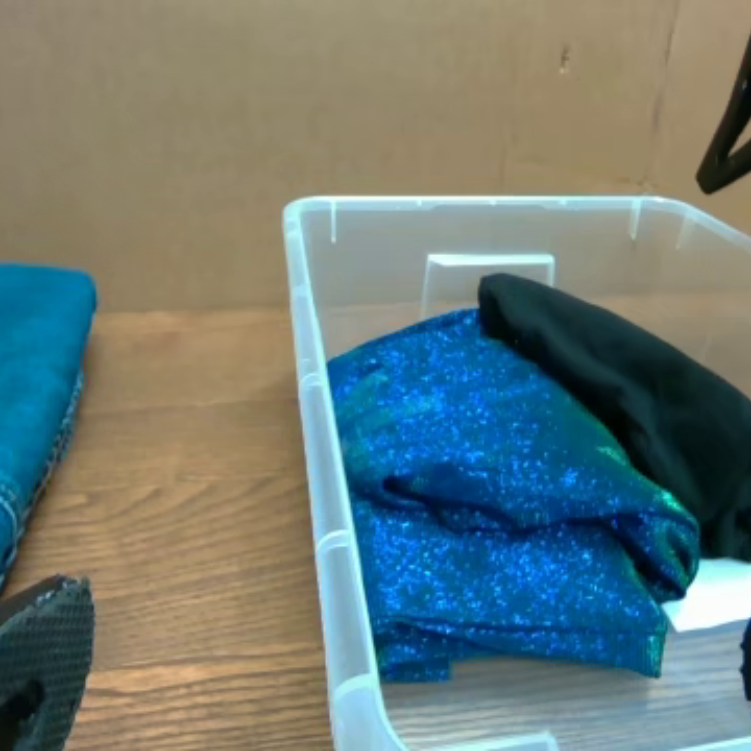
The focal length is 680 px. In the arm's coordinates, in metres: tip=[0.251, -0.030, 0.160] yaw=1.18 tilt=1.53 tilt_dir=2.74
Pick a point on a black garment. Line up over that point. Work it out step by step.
Black garment: pixel (739, 462)
Going straight down, the gripper lands: below the picture
Gap right in the picture ≈ 0.152 m
Gap up in the picture ≈ 0.180 m
Picture right, in the arm's axes = (cos(yaw), sin(yaw)) = (cos(1.18), sin(1.18)) = (0.381, 0.925)
Picture up, in the arm's axes = (-sin(yaw), cos(yaw)) = (-0.925, 0.381)
Move = gap right × picture right + gap up × picture up = 0.152 × (0.381, 0.925) + 0.180 × (-0.925, 0.381) = (-0.109, 0.209) m
Goal = tip + move = (0.251, -0.030) + (-0.109, 0.209) = (0.142, 0.179) m
Distance to move = √((-0.109)² + 0.209²) = 0.236 m
Lined up already (within 0.02 m)? 0.236 ≥ 0.02, so no
